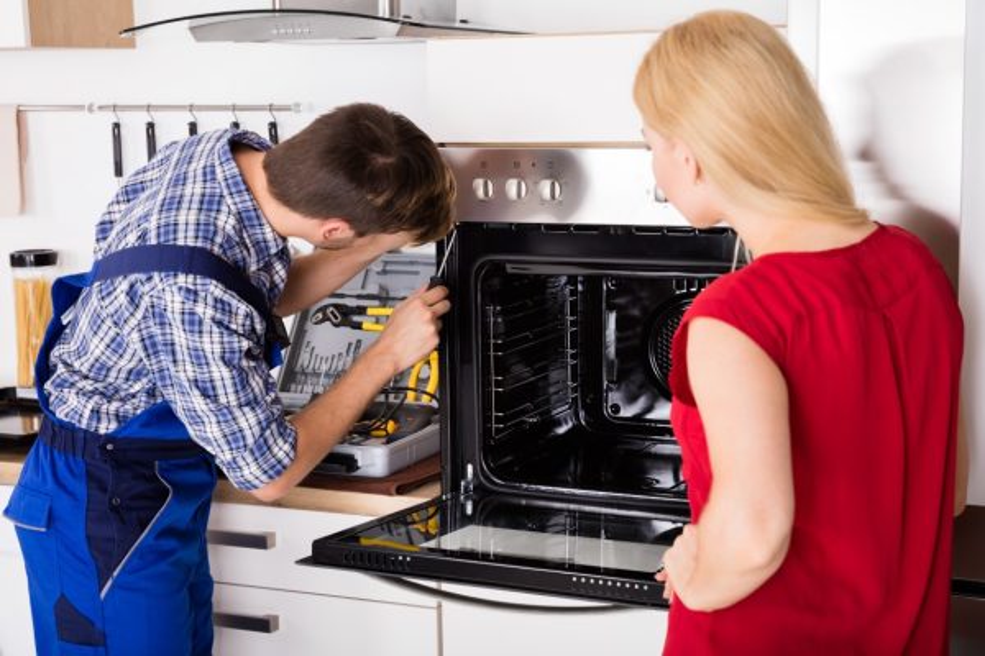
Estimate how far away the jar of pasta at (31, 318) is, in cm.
279.5
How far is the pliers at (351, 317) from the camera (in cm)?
232.4
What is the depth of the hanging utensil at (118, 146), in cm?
272.1
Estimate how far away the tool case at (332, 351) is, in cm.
243.8
